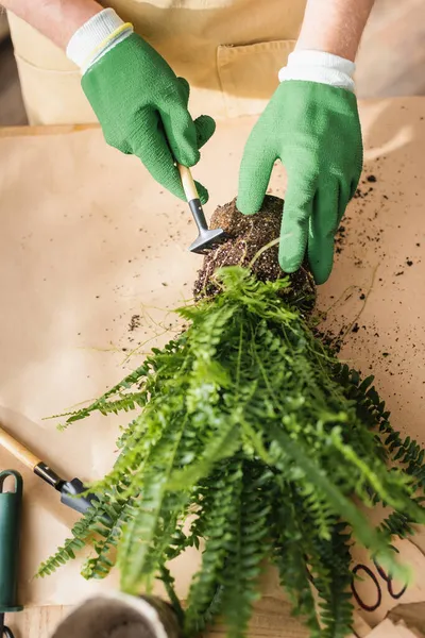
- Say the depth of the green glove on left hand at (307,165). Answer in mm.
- 826mm
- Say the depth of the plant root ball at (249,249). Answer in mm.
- 840mm
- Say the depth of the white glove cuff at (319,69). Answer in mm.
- 855mm
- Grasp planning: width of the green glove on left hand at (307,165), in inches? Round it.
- 4in
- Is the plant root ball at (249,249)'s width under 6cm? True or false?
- False
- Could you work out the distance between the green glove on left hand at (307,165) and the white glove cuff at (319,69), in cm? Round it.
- 10cm
